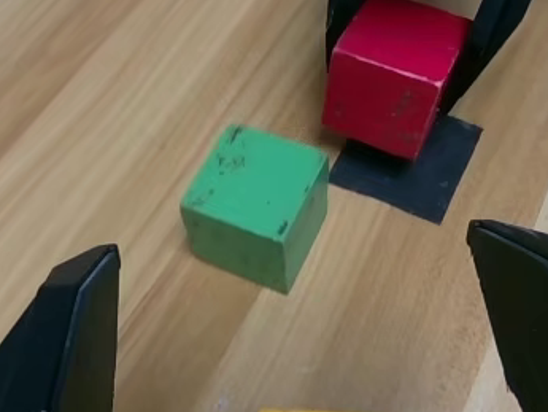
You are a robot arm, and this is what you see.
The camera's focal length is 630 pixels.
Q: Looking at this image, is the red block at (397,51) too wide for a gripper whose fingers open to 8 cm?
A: no
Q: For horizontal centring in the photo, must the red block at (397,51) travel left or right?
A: left
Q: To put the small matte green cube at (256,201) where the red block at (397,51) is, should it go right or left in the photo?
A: right
